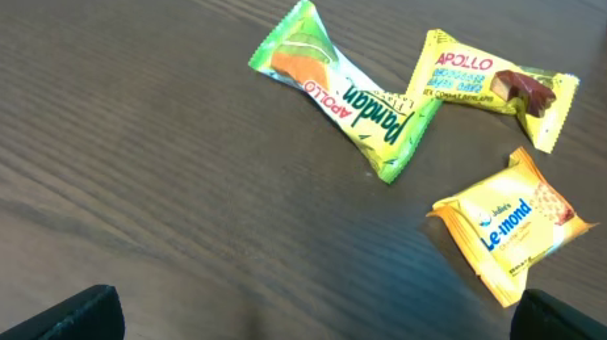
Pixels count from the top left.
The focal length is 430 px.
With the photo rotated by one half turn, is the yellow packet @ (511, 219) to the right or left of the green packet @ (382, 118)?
left
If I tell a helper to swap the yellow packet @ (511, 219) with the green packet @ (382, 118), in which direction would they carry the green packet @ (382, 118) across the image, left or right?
right
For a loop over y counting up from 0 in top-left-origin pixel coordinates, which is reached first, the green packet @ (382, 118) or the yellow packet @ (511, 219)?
the green packet
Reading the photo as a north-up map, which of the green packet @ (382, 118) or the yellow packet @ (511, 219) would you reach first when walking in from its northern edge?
the green packet
